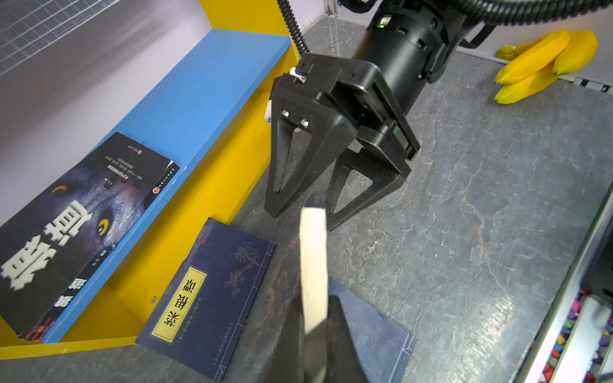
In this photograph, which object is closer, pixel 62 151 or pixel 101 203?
pixel 101 203

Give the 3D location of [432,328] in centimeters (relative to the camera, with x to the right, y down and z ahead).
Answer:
(15.3, 16.4, 27.0)

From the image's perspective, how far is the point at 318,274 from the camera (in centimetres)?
7.7

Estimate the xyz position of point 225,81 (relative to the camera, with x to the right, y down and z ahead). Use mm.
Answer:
(-141, -165, 357)

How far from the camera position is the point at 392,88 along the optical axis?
5.35 inches

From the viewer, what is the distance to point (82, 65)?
0.401 m

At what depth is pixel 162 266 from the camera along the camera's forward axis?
1.235ft

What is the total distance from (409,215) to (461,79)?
30.7cm

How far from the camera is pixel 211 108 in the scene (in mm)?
332

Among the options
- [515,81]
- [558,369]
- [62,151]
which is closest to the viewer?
[558,369]

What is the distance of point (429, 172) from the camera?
14.32 inches

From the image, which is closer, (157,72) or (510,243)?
(510,243)

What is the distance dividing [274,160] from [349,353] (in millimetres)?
114

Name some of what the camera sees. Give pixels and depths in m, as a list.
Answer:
- held book (313, 259): 0.077 m

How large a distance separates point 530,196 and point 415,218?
0.531 ft

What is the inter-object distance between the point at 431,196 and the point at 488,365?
20.3cm

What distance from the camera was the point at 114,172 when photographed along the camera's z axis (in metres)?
0.289

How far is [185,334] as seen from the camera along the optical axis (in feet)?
1.010
